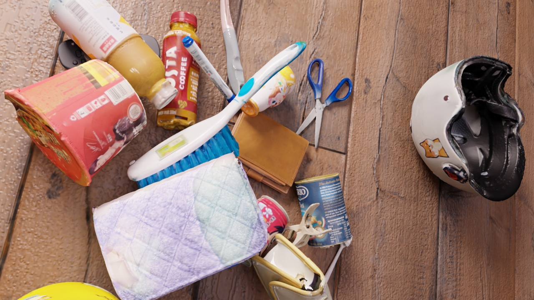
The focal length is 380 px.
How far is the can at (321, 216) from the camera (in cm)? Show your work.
Edge pixels: (315, 176), (331, 246)
True size across the view ≈ 11.9 cm
Size in pixels = √((331 − 315)² + (246 − 176)²) = 72 px
Distance = focal length × true size / size in pixels = 380 × 11.9 / 72 = 62.8 cm
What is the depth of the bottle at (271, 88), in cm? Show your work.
Edge pixels: (292, 70), (247, 115)
True size across the view ≈ 10.3 cm
Size in pixels = √((292 − 247)² + (115 − 70)²) = 64 px
Distance = focal length × true size / size in pixels = 380 × 10.3 / 64 = 61.2 cm
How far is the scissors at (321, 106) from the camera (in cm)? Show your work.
Edge pixels: (352, 83), (314, 144)
True size across the view ≈ 13.3 cm
Size in pixels = √((352 − 314)² + (144 − 83)²) = 72 px
Distance = focal length × true size / size in pixels = 380 × 13.3 / 72 = 70.2 cm
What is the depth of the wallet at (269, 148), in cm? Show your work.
Edge pixels: (232, 129), (300, 164)
True size across the view ≈ 12.7 cm
Size in pixels = √((300 − 232)² + (164 − 129)²) = 76 px
Distance = focal length × true size / size in pixels = 380 × 12.7 / 76 = 63.5 cm
